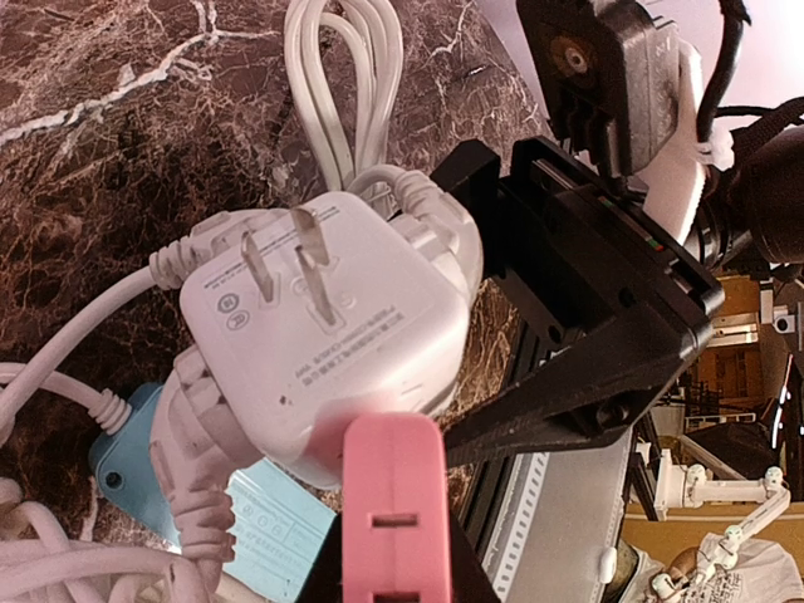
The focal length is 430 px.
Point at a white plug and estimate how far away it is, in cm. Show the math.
Pixel: (324, 323)
Endpoints: (228, 403), (426, 258)
Apparent size = sqrt((426 - 228)^2 + (403 - 258)^2) = 245 px
Physical size ≈ 5.5 cm
Distance from the camera = focal length * physical size / apparent size = 430 * 5.5 / 245 = 9.7 cm
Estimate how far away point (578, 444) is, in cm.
13.7
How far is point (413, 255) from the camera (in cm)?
10.1
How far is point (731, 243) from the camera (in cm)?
14.9
